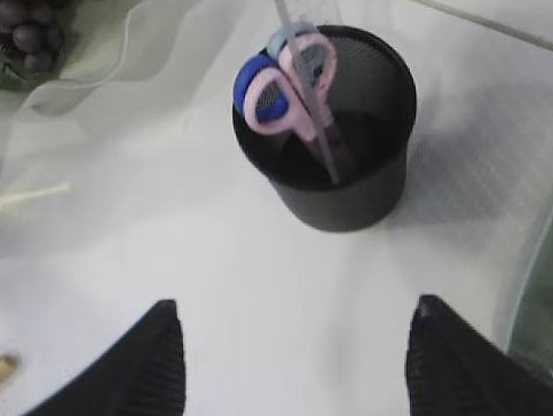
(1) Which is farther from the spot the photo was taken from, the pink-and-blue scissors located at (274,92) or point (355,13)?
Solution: Point (355,13) is the farther one.
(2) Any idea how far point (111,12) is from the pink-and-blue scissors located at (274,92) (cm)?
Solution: About 22 cm.
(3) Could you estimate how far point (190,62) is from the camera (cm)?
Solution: 39 cm.
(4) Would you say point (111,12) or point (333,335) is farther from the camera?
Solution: I think point (111,12).
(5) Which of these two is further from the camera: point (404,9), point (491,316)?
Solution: Point (404,9) is the farther one.
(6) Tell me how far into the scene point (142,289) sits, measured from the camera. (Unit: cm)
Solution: Estimated at 35 cm.
